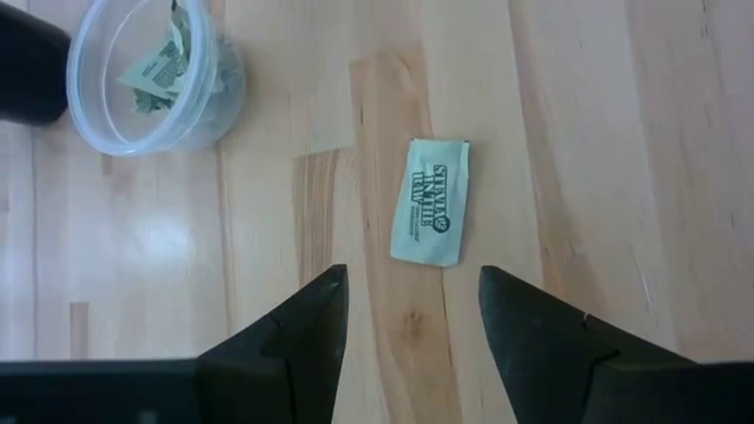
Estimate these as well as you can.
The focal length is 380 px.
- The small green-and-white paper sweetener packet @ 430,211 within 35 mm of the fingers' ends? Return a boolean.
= False
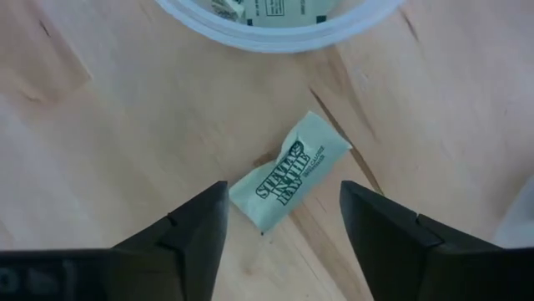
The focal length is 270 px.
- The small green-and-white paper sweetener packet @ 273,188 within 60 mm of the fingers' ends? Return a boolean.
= True
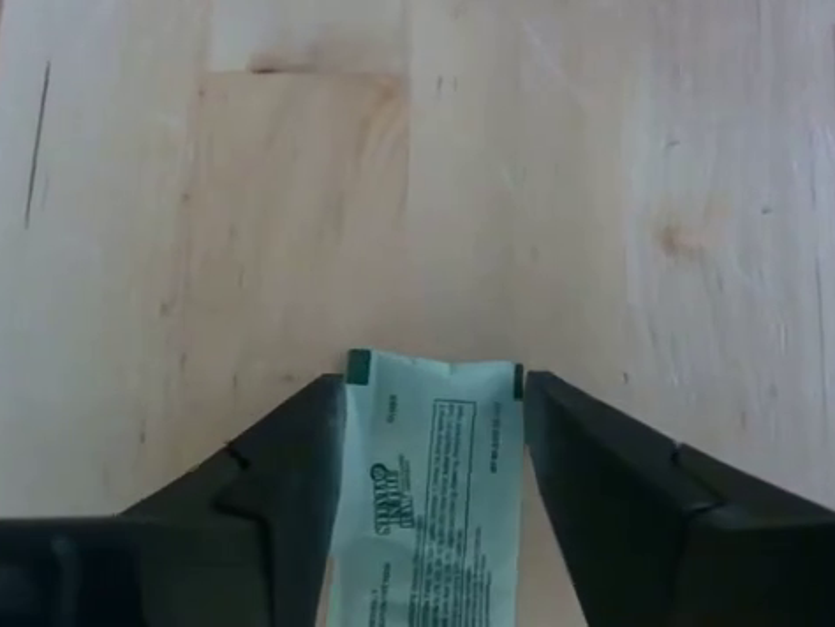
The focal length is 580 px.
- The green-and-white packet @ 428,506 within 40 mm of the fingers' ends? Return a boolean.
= True
